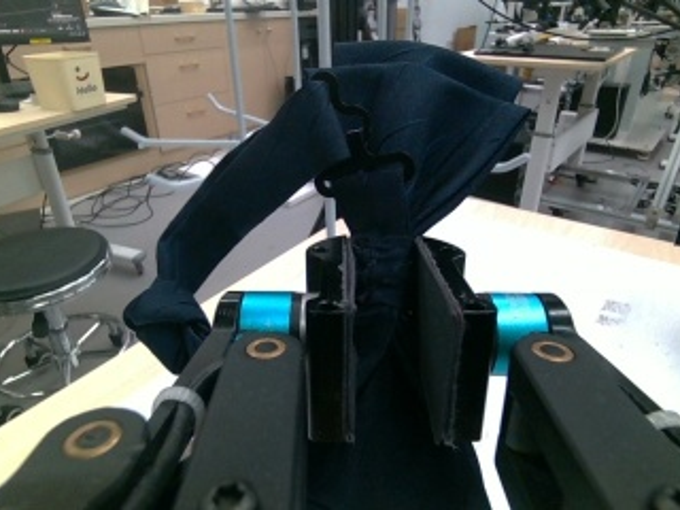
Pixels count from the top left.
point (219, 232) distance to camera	5 inches.
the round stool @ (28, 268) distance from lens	38 inches.
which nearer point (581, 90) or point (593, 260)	Point (593, 260).
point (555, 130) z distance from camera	86 inches.
